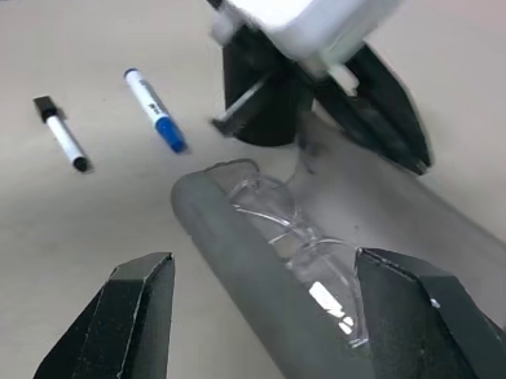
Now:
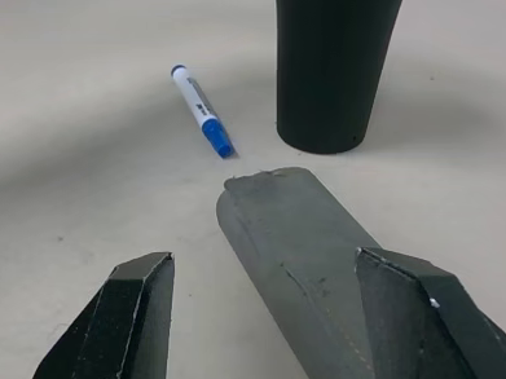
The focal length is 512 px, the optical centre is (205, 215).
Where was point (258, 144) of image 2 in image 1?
[207, 138]
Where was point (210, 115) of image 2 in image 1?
[162, 114]
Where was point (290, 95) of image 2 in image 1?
[235, 92]
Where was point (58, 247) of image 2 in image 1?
[21, 241]
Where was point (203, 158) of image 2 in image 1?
[157, 154]
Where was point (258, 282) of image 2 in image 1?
[211, 262]
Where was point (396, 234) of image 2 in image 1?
[336, 214]
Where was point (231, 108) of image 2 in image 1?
[181, 105]
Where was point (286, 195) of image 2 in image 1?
[233, 182]
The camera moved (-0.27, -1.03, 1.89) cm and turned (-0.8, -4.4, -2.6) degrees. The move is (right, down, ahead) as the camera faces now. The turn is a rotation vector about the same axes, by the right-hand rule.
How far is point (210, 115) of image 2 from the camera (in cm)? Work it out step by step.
Same point in image 1: (162, 114)
Lens distortion: small
Without the rotation = (162, 114) rotated by (0.8, 4.4, 2.6) degrees = (206, 106)
Disparity in y = 106 - 115 = -9 px, too small to triangulate
Depth by eye ~ 34.1 cm
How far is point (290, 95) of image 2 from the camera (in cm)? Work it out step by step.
Same point in image 1: (235, 92)
Lens distortion: small
Without the rotation = (235, 92) rotated by (0.8, 4.4, 2.6) degrees = (281, 86)
Disparity in x = 281 - 290 = -9 px, too small to triangulate
Depth by eye ~ 31.0 cm
